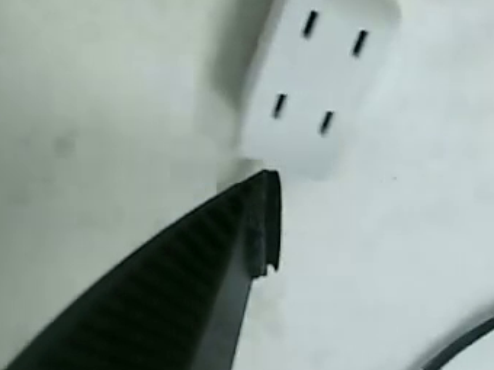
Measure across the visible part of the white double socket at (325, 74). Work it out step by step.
Physical span ≈ 3.3 cm
Opposite edges: (254, 49), (368, 90)
Apparent span = sqrt((368 - 254)^2 + (90 - 49)^2) = 121 px
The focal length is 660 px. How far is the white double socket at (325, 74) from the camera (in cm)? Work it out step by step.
Distance from the camera = focal length * physical span / apparent span = 660 * 3.3 / 121 = 18.0 cm
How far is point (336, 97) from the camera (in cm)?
18.0
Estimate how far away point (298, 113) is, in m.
0.18
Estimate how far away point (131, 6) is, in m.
0.18
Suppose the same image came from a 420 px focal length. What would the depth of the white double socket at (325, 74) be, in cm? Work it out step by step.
Distance from the camera = focal length * physical span / apparent span = 420 * 3.3 / 121 = 11.5 cm
